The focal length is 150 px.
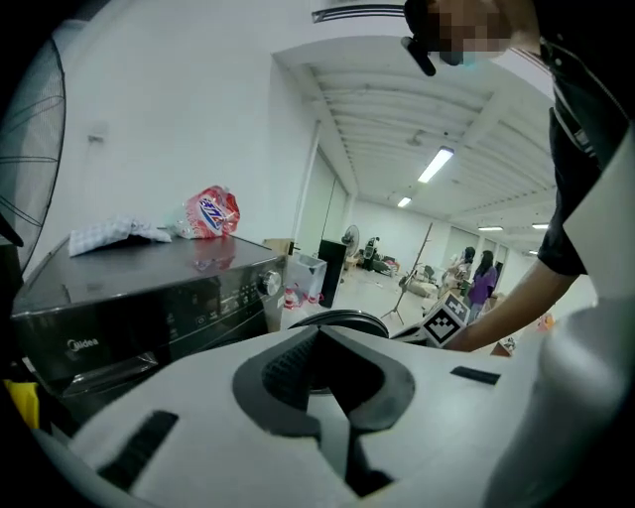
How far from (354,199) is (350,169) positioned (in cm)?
170.4

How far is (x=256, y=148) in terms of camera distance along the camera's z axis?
1.037 meters

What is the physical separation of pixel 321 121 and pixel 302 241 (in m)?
1.995

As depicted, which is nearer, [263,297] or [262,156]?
[263,297]

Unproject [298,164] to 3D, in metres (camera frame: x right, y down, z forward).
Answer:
(-0.233, -1.097, 1.670)

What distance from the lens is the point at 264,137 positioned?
1063 mm

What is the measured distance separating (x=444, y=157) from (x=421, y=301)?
319.9cm

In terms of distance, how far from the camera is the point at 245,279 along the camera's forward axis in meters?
0.301

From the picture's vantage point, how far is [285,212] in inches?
68.39

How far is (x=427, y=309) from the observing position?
272.5 cm

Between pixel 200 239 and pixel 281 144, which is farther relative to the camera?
pixel 281 144

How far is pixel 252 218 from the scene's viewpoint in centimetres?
126.8

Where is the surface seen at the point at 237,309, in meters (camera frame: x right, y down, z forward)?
(-0.172, 0.121, 0.290)

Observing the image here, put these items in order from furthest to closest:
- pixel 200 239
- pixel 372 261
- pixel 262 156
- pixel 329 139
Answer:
pixel 372 261
pixel 329 139
pixel 262 156
pixel 200 239

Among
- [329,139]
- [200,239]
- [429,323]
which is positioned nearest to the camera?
[429,323]

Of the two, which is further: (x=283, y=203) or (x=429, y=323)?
(x=283, y=203)

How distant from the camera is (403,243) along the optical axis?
483.2 centimetres

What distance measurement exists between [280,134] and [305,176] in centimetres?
71.4

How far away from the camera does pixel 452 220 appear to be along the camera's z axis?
418.5 cm

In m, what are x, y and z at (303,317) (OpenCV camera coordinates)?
(-0.100, 0.455, 1.016)

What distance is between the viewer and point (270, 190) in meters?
1.372

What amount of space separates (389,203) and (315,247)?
3409mm

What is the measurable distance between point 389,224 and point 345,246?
3628mm
